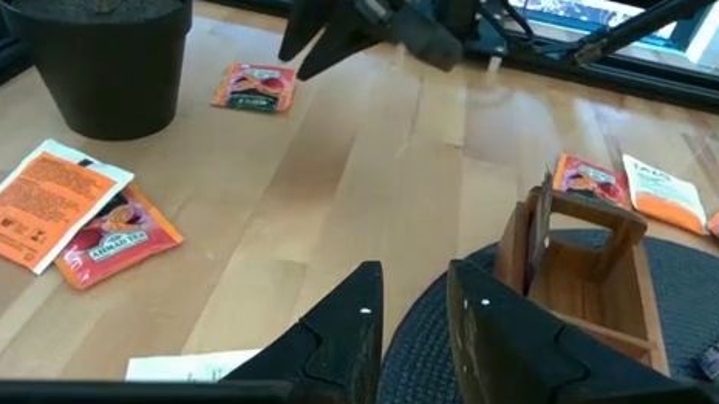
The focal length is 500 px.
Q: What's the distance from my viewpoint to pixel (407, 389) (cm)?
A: 25.6
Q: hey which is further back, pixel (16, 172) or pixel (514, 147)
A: pixel (514, 147)
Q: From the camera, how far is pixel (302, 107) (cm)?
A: 45.1
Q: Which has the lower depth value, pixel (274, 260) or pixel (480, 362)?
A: pixel (480, 362)
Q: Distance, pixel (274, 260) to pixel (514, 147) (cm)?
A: 25.3
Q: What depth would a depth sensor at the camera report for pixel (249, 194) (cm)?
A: 35.6
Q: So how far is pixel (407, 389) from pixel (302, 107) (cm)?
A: 27.6
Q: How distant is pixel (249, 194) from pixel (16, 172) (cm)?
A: 14.4
